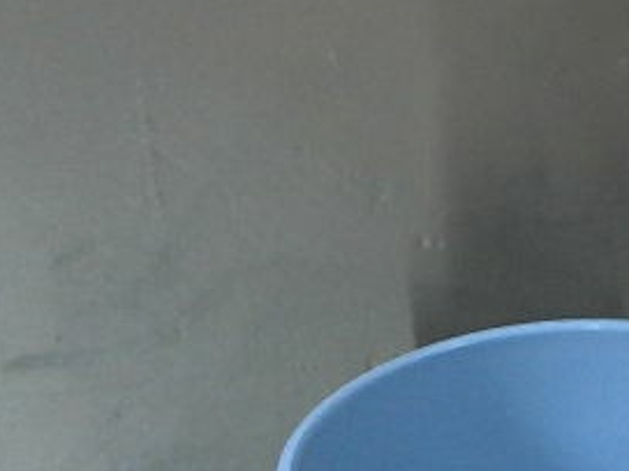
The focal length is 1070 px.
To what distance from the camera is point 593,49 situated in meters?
0.183

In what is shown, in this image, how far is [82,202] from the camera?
0.203 meters

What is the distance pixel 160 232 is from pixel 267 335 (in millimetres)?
27

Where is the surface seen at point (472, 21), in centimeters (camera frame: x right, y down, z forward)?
(2.8, -3.8, 18.5)

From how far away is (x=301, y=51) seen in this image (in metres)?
0.191

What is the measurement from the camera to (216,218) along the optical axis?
200mm

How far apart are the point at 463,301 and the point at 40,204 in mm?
79

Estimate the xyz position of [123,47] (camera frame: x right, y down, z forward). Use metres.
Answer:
(-0.034, -0.034, 0.196)

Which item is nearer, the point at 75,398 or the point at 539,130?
the point at 539,130

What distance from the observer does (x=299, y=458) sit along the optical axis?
0.173 m

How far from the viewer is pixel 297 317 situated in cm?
20.1

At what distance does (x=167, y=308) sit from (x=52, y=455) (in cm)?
3.6

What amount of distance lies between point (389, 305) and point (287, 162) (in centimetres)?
3.2

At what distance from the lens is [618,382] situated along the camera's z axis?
185mm

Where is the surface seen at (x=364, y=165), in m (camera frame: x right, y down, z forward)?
(0.009, -0.013, 0.194)

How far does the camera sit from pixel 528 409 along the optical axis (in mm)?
190

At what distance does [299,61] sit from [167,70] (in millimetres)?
24

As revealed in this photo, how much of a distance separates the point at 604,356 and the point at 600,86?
0.047 m

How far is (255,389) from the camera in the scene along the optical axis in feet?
0.673
